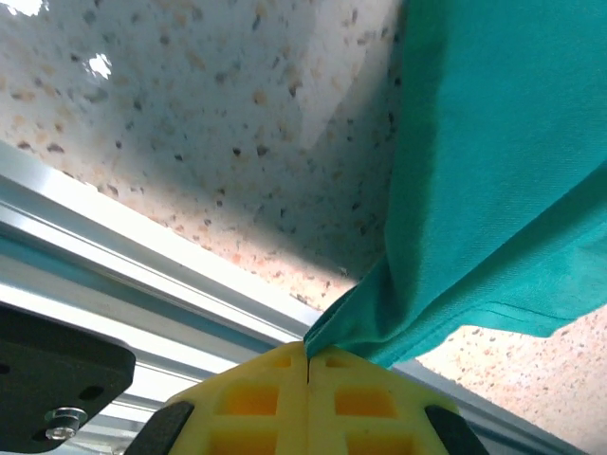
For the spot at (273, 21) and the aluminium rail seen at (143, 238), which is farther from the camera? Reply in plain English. Between the aluminium rail seen at (143, 238) and the spot at (273, 21), the one that lies farther from the camera is the aluminium rail seen at (143, 238).
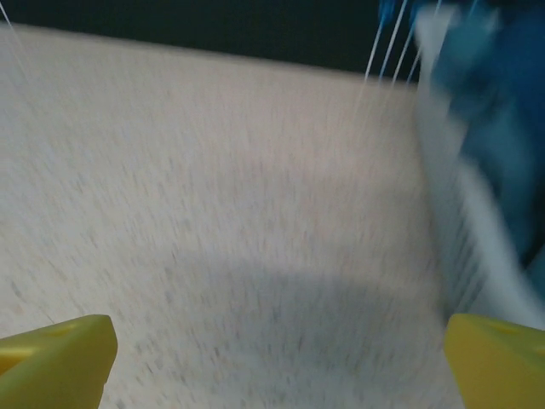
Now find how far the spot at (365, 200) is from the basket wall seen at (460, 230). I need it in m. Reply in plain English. The actual distance between the basket wall seen at (460, 230) and the spot at (365, 200) is close to 0.10 m.
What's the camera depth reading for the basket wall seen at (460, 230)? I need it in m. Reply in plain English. The depth of the basket wall seen at (460, 230) is 0.20 m.
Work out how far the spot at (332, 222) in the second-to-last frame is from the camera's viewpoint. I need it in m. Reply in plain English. The estimated depth of the spot at (332, 222) in the second-to-last frame from the camera is 0.12 m.
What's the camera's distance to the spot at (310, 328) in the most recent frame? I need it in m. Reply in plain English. Relative to the camera, the spot at (310, 328) in the most recent frame sits at a depth of 0.22 m.
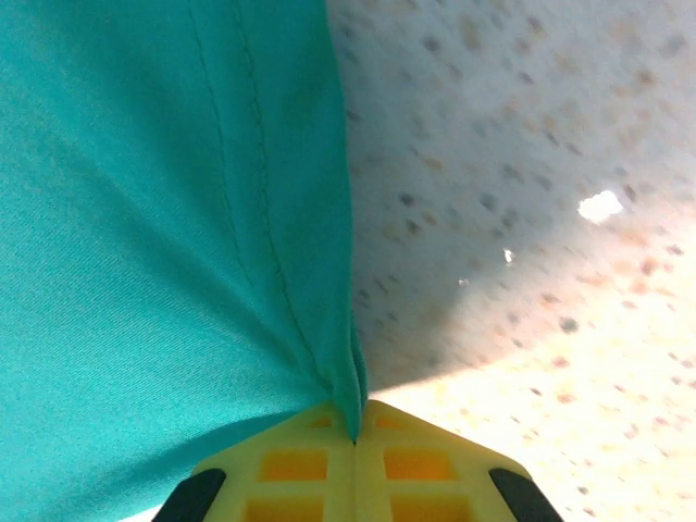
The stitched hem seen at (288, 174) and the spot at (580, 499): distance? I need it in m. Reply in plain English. Taking depth into account, the stitched hem seen at (288, 174) and the spot at (580, 499) are 0.12 m apart.
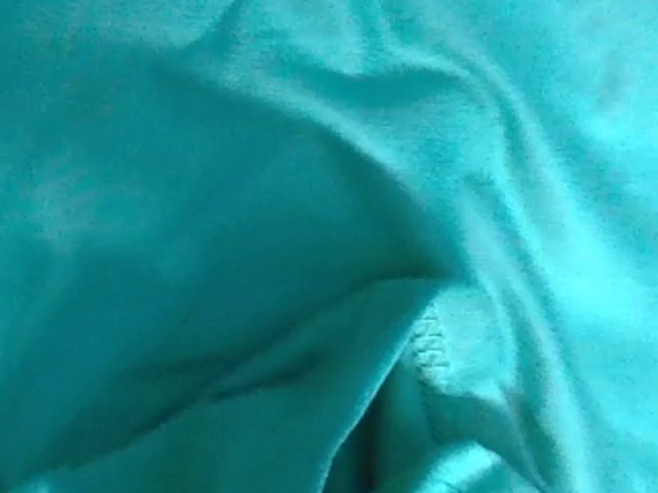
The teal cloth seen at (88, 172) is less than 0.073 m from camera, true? no
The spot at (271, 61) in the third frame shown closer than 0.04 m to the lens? no
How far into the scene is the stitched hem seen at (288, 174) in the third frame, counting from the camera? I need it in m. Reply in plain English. Relative to the camera, the stitched hem seen at (288, 174) in the third frame sits at a depth of 0.08 m.
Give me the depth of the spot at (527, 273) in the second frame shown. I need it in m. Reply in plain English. From the lens, the spot at (527, 273) in the second frame shown is about 0.16 m away.
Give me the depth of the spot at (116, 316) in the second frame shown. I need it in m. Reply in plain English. Judging by eye, the spot at (116, 316) in the second frame shown is 0.22 m from the camera.
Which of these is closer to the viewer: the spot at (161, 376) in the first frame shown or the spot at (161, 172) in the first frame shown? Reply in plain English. Between the spot at (161, 376) in the first frame shown and the spot at (161, 172) in the first frame shown, the one closer to the camera is the spot at (161, 172) in the first frame shown.
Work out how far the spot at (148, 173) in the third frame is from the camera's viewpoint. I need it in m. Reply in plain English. Along the camera's viewing axis, the spot at (148, 173) in the third frame is 0.08 m out.
